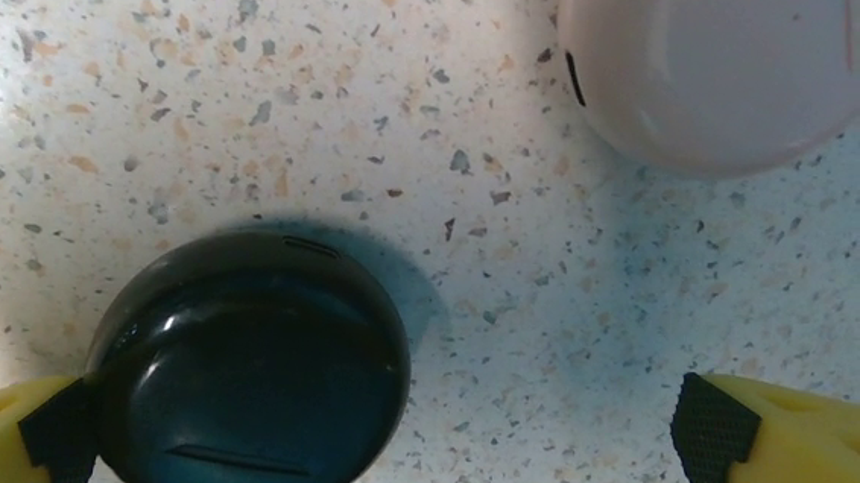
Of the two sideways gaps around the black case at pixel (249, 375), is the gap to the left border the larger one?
No
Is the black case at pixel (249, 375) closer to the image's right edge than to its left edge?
No
